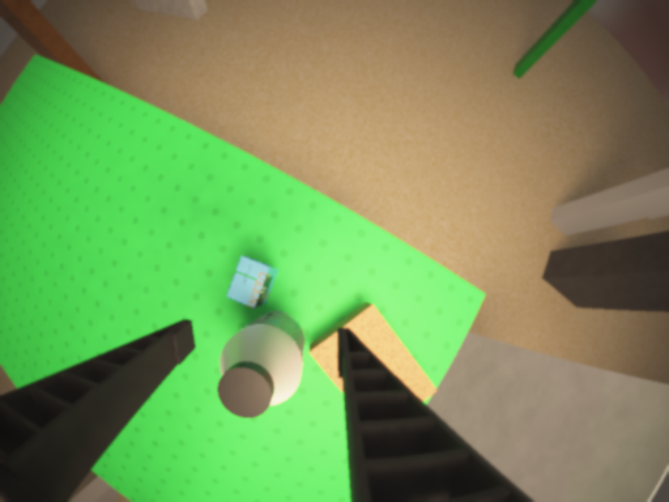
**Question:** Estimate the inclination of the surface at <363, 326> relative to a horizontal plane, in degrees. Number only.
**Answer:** 0

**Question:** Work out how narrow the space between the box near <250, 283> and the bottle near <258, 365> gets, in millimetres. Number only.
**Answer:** 10

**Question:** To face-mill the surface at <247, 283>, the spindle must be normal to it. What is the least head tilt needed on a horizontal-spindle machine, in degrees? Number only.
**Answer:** 90

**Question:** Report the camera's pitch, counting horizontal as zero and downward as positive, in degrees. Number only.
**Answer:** 83

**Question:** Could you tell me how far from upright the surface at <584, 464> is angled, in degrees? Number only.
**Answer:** 0

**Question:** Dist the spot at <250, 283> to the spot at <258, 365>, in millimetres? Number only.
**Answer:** 95

